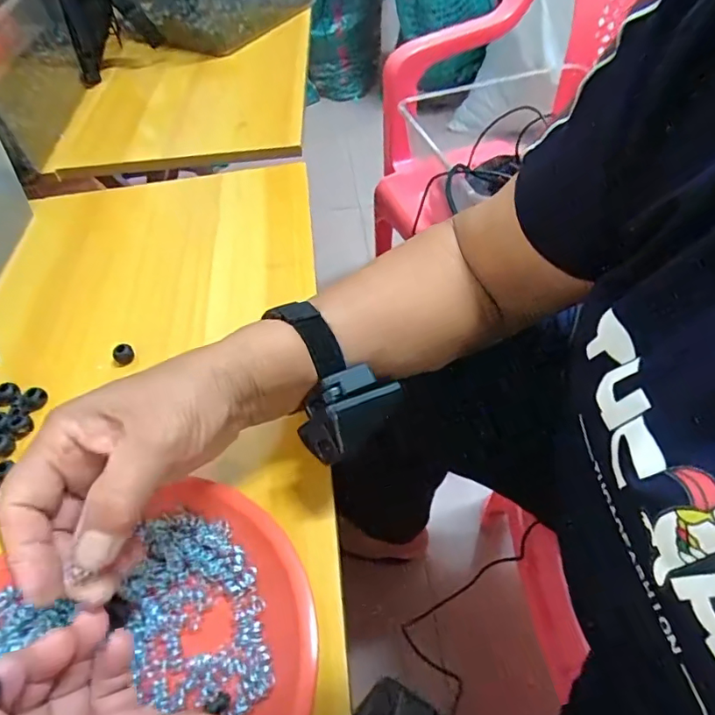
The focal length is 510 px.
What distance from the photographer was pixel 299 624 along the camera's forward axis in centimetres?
26.1

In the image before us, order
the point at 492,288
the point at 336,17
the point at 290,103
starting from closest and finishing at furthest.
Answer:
the point at 492,288
the point at 290,103
the point at 336,17

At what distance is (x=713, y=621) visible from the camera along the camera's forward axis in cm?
17.5

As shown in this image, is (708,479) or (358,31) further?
(358,31)

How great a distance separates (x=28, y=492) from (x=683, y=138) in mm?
315

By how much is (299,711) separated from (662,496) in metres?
0.19

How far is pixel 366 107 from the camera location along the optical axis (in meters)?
1.73

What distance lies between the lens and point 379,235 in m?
0.92

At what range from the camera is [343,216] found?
133.1cm

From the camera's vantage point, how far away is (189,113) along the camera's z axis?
2.801 ft

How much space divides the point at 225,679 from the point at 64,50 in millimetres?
815

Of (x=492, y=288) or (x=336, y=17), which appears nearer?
(x=492, y=288)

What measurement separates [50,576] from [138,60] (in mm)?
808

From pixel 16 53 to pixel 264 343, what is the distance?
2.073ft

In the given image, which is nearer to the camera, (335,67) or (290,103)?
(290,103)

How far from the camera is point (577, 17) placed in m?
0.74

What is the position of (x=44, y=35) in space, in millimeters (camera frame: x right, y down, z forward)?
(-408, -419, 665)

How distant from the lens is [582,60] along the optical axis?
76.5 cm

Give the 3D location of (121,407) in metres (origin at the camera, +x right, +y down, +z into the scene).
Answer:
(-0.107, 0.022, 0.232)

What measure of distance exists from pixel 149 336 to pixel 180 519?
234mm

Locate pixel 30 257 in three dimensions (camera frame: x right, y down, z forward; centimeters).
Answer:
(-31.1, -9.5, 48.5)

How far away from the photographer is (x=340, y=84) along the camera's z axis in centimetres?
172.6

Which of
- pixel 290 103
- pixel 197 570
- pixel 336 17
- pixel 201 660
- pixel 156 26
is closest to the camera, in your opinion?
pixel 201 660
